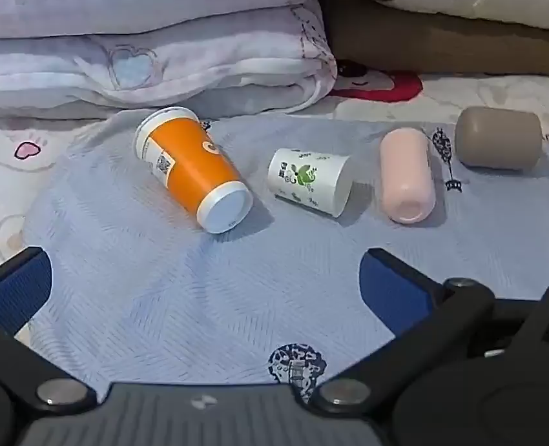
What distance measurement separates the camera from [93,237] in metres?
0.493

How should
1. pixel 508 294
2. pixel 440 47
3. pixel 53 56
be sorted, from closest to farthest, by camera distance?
pixel 508 294 < pixel 53 56 < pixel 440 47

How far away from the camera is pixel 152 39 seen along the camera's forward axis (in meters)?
0.588

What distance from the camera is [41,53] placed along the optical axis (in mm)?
558

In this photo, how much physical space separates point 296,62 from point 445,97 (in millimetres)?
276

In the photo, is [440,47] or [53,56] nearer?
[53,56]

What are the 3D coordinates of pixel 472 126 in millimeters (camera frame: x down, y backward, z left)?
(-109, -553, -248)

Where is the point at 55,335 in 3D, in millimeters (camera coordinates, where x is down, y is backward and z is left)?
(111, -403, 195)

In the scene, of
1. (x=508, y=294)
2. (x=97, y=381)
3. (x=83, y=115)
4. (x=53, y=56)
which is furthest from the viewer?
(x=83, y=115)

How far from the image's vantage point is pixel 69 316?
42.0 cm

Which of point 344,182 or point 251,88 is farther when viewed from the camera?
point 251,88

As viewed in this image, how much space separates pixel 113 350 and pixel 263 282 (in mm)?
156

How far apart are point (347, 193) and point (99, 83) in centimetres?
35.5

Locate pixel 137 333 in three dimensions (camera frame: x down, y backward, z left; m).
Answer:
(0.103, -0.419, 0.121)

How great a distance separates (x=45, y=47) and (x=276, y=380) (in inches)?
19.91

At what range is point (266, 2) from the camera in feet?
1.855

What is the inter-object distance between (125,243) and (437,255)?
33.1 cm

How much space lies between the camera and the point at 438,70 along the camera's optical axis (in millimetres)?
745

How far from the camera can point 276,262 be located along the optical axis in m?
0.486

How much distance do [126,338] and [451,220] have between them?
36.9cm

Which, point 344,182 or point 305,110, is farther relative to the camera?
point 305,110

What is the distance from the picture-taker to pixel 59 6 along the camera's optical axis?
501mm

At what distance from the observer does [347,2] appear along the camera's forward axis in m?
0.702
